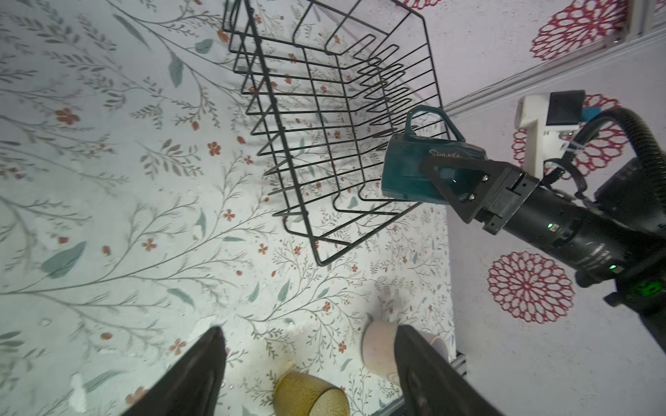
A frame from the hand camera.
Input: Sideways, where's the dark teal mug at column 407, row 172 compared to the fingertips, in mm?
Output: That's 128 millimeters right.
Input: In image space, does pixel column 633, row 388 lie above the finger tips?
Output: No.
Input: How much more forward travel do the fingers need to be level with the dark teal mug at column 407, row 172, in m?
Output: That'd be 0.229 meters.
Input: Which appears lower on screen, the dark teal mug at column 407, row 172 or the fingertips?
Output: The fingertips are lower in the picture.
